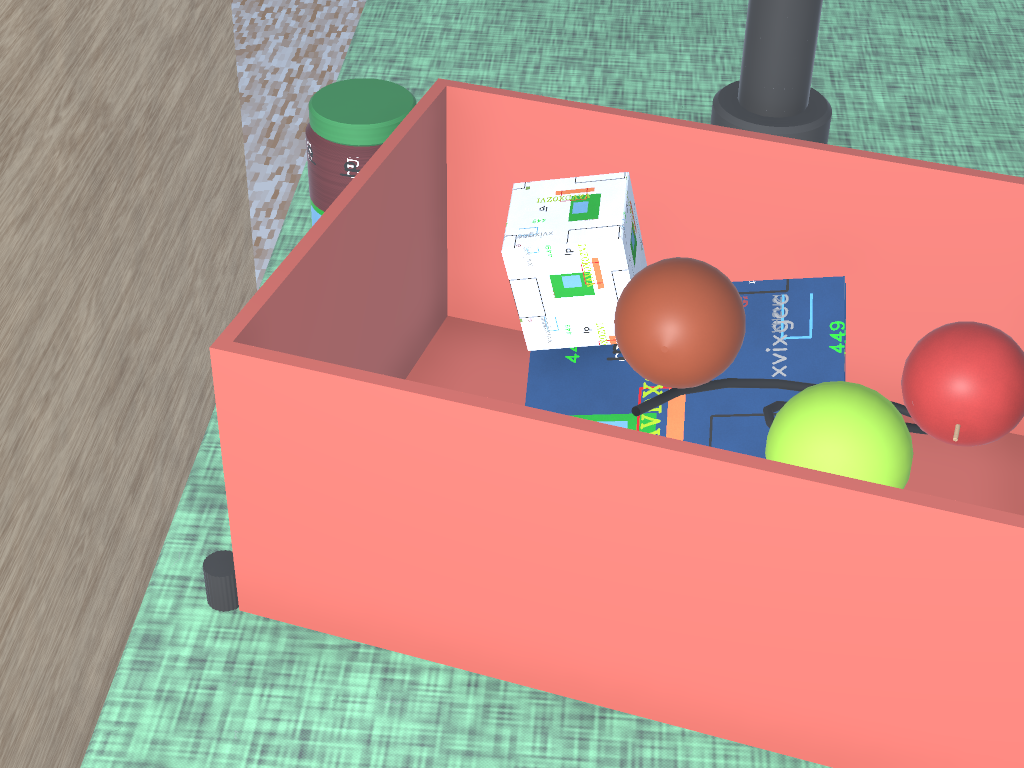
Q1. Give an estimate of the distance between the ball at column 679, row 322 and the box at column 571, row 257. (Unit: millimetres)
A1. 110

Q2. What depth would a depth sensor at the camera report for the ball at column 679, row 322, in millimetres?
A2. 790

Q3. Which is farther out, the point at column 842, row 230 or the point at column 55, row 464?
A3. point at column 55, row 464

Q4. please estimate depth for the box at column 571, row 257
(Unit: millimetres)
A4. 880

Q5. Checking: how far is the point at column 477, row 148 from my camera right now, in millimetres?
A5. 991

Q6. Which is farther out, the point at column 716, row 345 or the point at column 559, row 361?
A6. point at column 559, row 361

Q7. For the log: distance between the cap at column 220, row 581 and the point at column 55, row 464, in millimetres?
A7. 933

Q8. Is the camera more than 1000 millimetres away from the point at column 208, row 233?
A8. Yes.

